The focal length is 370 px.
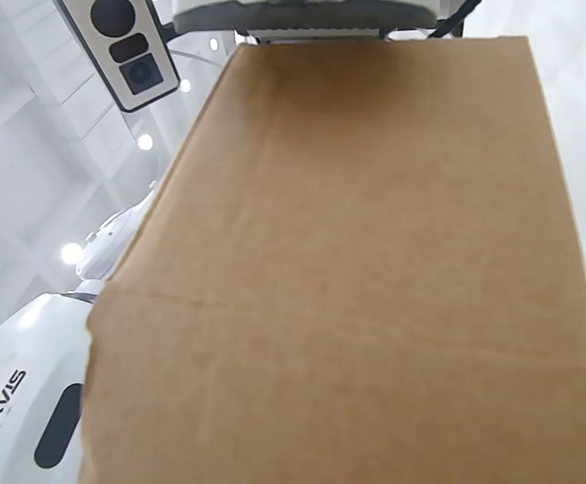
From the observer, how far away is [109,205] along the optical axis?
4965 mm

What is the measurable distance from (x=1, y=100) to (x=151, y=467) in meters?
5.25

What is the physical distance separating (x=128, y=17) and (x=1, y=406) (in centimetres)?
36.0

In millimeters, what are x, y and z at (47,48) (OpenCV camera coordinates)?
(-2938, -2259, 4072)

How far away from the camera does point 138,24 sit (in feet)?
0.49

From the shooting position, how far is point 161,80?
6.84 inches

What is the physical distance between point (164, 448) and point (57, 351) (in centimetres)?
39.5

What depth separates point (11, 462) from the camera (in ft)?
1.06

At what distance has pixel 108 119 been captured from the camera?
4902mm

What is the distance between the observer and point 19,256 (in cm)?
413.0

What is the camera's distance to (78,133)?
4.49m

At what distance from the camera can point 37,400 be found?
349 mm

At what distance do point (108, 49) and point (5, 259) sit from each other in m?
4.92

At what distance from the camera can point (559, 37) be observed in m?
0.25

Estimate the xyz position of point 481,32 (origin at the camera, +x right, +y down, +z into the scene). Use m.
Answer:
(0.230, -0.256, 0.396)

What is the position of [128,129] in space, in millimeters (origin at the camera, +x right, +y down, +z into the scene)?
(-2431, -1608, 5210)

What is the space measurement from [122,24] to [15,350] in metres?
0.37
